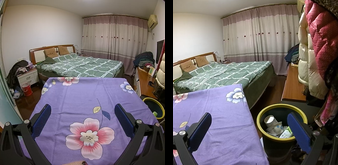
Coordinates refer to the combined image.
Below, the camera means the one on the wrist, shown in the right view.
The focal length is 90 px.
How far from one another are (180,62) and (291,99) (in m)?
2.725

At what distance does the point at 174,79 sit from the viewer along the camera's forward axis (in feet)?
5.654

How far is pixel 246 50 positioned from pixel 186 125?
3250mm

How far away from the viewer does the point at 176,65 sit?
69.24 inches

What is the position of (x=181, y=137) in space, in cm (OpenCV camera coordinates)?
(-6.2, 4.6, 4.8)

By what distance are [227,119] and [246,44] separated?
3.229 m

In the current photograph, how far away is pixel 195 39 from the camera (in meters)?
2.247

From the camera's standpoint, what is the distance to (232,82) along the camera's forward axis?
1.132 metres

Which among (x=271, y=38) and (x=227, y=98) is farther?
(x=271, y=38)

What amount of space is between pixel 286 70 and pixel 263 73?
152.3cm

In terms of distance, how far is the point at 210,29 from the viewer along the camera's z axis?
107.41 inches

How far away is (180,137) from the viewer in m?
0.048

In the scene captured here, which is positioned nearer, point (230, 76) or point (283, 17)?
point (230, 76)

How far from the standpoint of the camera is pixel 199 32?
2339mm

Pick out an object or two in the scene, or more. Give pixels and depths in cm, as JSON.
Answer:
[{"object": "bin", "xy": [282, 146], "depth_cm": 31.9}]

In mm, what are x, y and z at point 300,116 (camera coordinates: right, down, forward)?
(224, 164, 392)

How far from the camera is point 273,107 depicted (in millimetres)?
470

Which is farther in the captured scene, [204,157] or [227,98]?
[227,98]
